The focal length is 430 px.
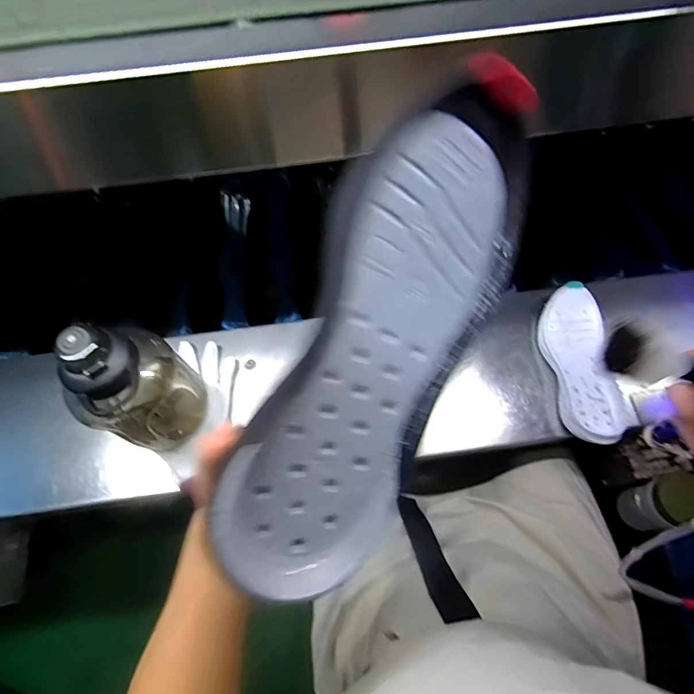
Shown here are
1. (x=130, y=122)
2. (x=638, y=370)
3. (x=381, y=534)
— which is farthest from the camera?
(x=130, y=122)

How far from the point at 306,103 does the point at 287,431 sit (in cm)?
68.1

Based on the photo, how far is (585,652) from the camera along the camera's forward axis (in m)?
0.381

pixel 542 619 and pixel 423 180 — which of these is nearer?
pixel 423 180

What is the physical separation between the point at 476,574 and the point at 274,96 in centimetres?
78.2

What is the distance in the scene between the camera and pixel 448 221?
28.3 centimetres

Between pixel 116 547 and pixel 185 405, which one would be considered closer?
pixel 185 405

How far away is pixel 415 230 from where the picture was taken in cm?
27.5

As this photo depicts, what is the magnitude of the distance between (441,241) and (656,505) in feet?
1.823

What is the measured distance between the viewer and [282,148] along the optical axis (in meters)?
0.809

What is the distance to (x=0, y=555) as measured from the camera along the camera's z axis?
0.949 metres

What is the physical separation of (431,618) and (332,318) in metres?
0.319

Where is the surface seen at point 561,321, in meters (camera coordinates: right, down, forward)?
(0.326, -0.039, 0.648)

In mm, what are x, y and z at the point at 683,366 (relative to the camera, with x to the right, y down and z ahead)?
(180, 11, 228)

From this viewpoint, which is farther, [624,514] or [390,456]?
[624,514]

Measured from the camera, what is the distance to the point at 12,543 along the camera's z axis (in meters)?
0.976

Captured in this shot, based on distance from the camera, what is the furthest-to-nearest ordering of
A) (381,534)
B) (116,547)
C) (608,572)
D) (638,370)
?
1. (116,547)
2. (608,572)
3. (381,534)
4. (638,370)

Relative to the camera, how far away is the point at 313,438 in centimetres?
25.8

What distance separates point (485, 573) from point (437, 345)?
0.298 metres

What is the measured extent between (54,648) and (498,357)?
50.88 inches

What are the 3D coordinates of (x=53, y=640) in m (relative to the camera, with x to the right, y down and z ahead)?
(-0.742, 0.740, 1.075)

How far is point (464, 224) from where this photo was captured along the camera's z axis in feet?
0.936

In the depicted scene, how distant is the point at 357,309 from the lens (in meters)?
0.265
